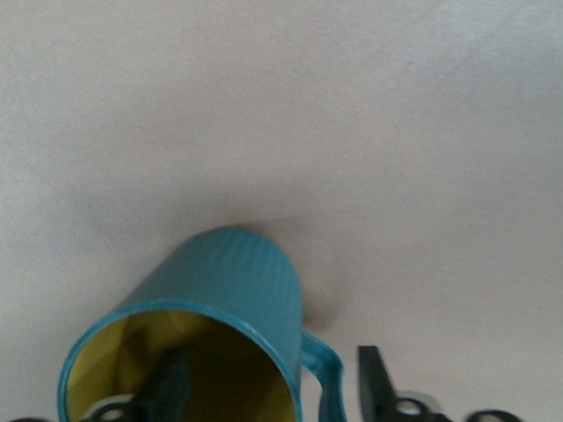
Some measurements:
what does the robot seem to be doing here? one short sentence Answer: It seems to be grasping a mug lying on its side, with one finger inside it.
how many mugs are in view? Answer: just one
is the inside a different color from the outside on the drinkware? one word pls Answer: Yes
Of pixel (465, 355) and the teal cup at (231, 289), is the latter farther from the camera? Answer in JSON. Answer: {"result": false}
If you stretched a string from the teal cup at (231, 289) straight to pixel (465, 355), how long would it be? Give it in cm. Answer in JSON. Answer: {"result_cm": 15.5}
